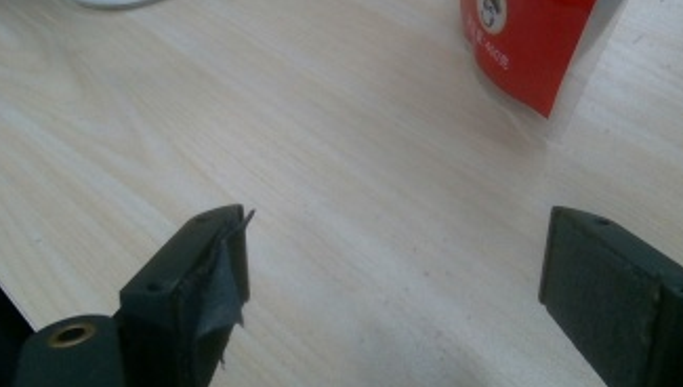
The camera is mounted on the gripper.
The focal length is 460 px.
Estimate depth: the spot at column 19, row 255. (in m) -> 0.16 m.
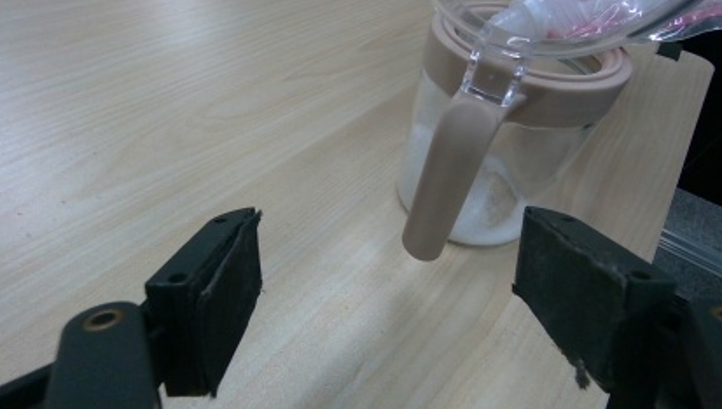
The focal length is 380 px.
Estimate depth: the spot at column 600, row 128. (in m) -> 0.29 m.
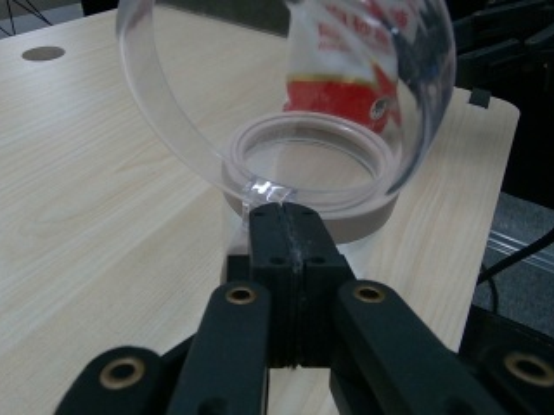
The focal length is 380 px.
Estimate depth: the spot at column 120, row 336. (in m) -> 0.19 m.
